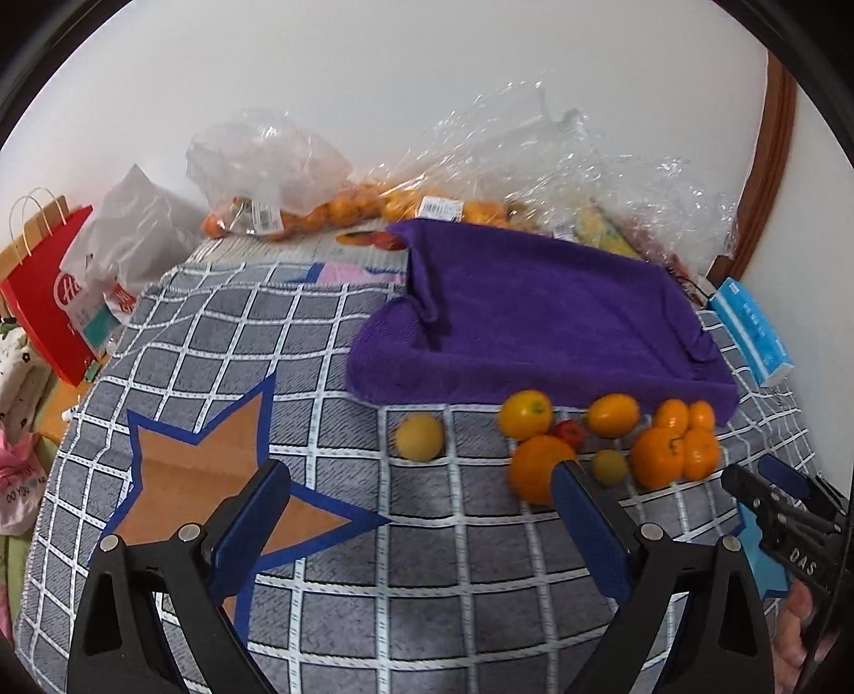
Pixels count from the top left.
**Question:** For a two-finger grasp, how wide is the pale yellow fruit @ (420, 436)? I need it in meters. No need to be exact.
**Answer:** 0.03 m, roughly.

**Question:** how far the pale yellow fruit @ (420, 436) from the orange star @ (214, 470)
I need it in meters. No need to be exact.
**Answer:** It comes to 0.13 m.

